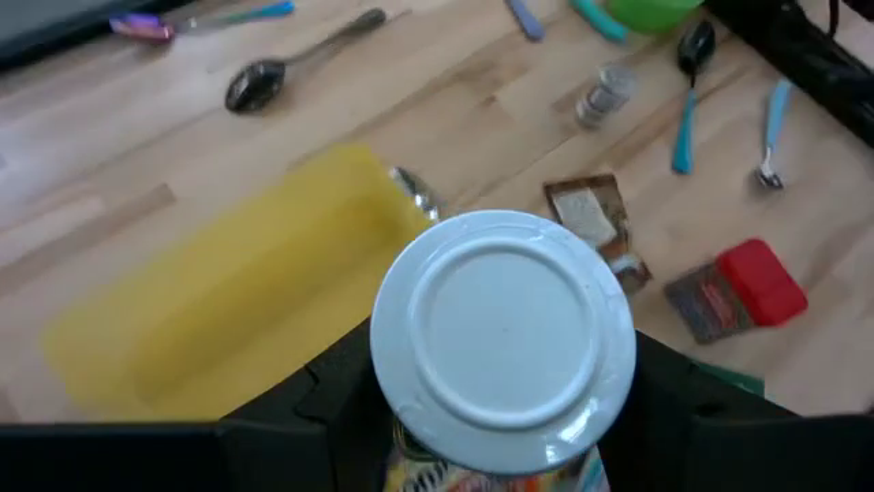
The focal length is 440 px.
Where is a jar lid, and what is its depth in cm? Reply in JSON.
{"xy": [501, 328], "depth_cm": 7.3}
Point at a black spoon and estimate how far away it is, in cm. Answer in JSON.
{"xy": [256, 84], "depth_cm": 42.3}
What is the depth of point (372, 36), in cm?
47.8
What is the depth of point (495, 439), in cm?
7.0
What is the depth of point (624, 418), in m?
0.075
